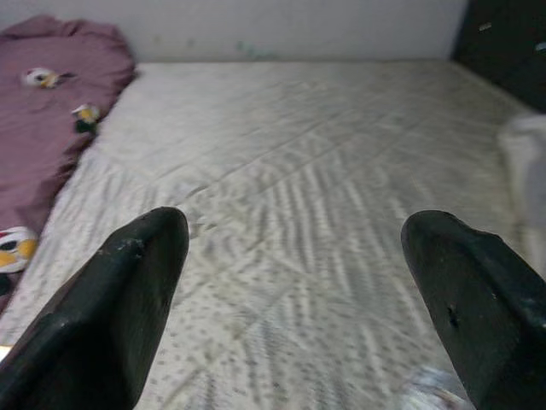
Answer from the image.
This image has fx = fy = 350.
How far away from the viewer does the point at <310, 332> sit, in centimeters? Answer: 44.4 centimeters
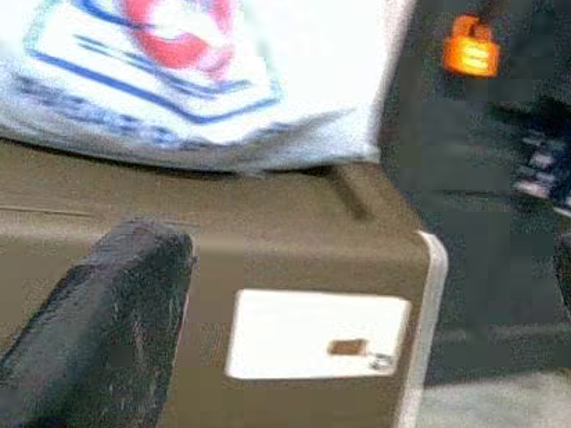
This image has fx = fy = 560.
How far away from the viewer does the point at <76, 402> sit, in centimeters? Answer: 6.3 centimeters
